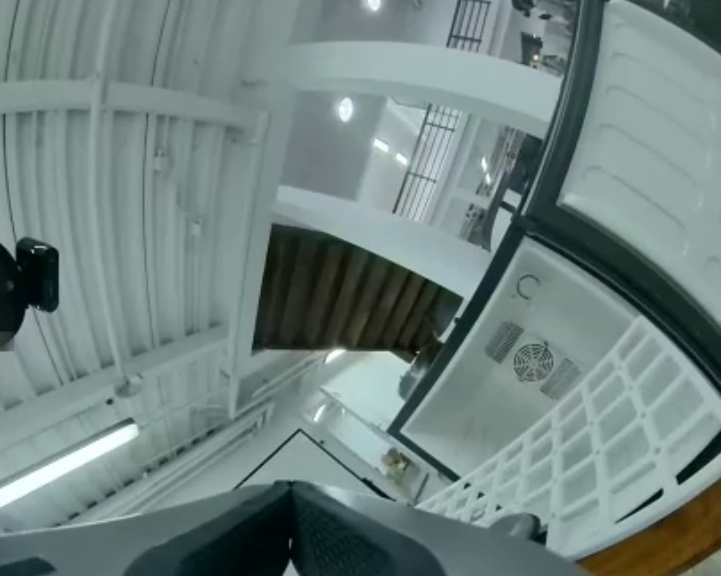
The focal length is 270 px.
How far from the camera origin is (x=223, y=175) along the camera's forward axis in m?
1.664

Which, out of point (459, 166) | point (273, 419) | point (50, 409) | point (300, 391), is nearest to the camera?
point (50, 409)

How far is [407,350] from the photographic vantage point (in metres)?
3.381

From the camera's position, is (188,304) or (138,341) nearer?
(138,341)

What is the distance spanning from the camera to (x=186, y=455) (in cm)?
209.3

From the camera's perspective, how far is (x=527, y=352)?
1.736 feet

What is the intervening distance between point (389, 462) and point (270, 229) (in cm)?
332.4

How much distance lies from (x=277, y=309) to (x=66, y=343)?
5.741 feet

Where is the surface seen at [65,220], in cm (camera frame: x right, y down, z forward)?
(-138.5, -44.1, 85.0)

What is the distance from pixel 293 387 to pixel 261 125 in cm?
309.2

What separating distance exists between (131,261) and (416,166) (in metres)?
5.707

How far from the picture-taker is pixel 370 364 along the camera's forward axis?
13.707ft

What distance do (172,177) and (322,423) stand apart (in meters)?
3.353

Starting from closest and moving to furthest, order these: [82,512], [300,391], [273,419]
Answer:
[82,512] < [273,419] < [300,391]

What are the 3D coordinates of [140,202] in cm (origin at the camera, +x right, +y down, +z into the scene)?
(-118.6, -55.7, 121.0)

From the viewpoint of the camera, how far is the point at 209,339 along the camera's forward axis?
6.329ft

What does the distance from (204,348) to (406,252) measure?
164.0cm

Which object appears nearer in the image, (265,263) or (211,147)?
(211,147)

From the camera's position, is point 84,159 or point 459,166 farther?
point 459,166

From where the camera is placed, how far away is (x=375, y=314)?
3071 mm

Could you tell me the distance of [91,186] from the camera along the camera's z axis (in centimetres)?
80.4

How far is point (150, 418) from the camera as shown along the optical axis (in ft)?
5.595

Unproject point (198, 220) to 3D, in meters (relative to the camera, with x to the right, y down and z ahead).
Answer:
(-1.009, -0.486, 1.561)
